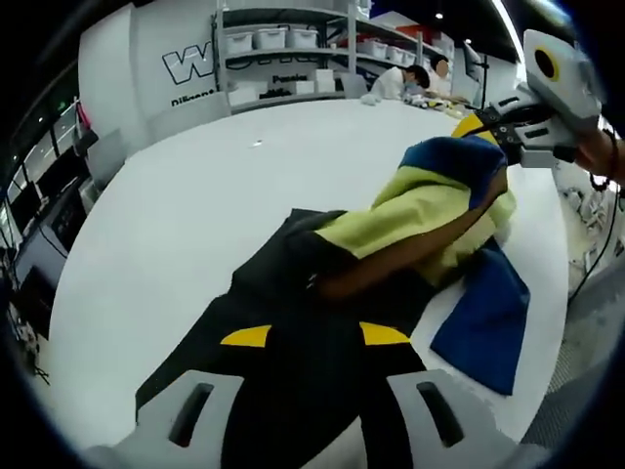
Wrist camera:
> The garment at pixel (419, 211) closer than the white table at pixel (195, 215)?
yes
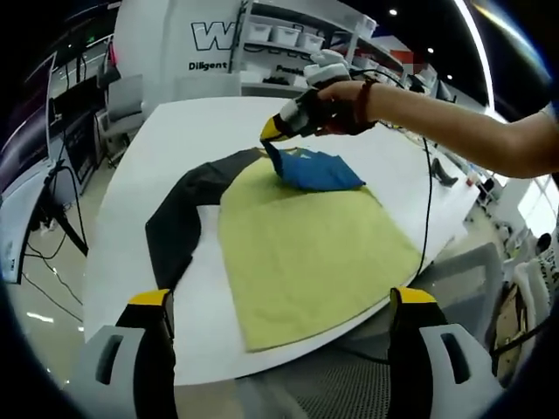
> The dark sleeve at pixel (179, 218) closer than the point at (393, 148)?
yes
